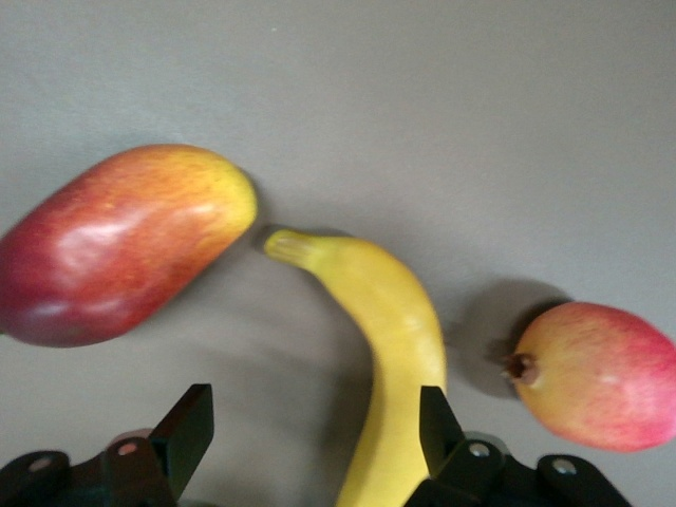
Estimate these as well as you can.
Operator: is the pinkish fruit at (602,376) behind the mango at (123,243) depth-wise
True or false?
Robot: True
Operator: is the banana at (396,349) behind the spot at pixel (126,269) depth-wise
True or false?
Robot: True
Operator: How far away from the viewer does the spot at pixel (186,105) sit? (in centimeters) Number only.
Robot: 20.8
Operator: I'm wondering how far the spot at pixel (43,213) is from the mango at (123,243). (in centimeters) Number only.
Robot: 3.3
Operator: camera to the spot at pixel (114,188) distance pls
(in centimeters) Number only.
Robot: 16.1
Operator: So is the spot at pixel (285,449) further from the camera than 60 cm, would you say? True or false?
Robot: False
